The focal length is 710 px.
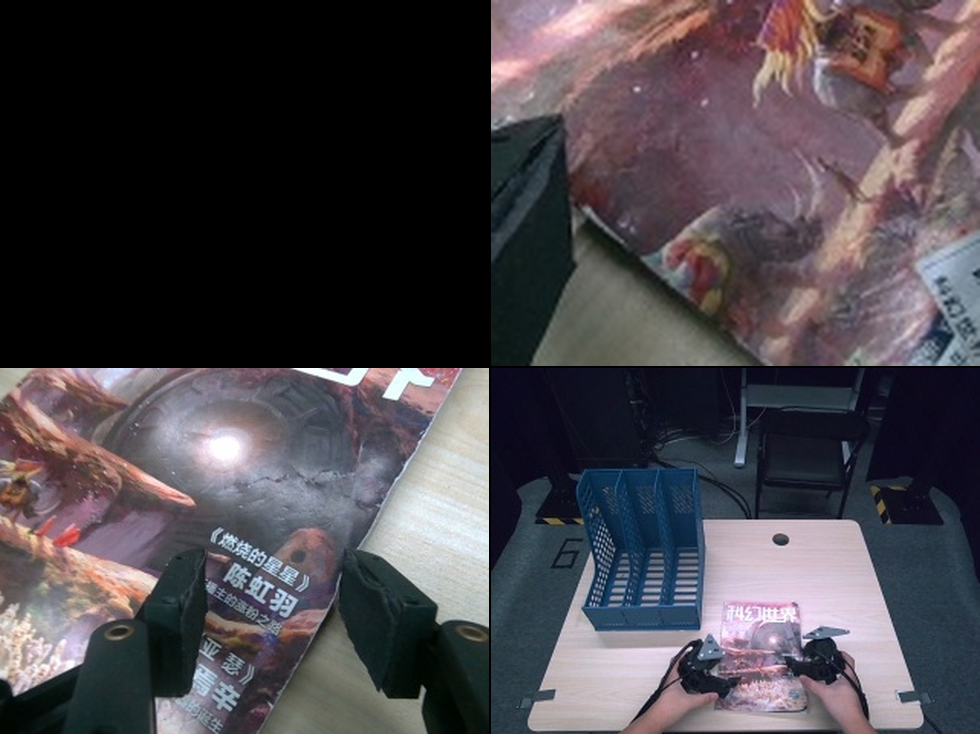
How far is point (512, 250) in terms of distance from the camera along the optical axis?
73 millimetres

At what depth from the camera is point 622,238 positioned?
0.108 metres

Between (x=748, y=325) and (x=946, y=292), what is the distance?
0.100 feet

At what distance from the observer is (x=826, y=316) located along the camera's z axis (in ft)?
0.346

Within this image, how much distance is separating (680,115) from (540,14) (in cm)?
3.1

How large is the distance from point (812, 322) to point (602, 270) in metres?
0.032

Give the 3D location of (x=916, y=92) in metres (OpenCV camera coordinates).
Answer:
(0.032, -0.016, 0.121)

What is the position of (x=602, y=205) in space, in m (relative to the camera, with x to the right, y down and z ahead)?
(-0.020, 0.003, 0.110)

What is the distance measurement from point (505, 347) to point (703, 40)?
0.217ft

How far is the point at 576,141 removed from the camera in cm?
11.4

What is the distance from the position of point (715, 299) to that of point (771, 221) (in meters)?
0.015

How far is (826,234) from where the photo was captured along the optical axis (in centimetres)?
11.0

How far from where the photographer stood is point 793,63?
0.121 meters

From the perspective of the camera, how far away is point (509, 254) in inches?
2.82

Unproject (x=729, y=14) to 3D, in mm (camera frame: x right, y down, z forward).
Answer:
(-1, -30, 123)

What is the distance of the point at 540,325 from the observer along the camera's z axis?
0.265 feet

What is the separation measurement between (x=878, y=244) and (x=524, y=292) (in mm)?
56

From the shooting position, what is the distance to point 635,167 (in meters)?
0.112
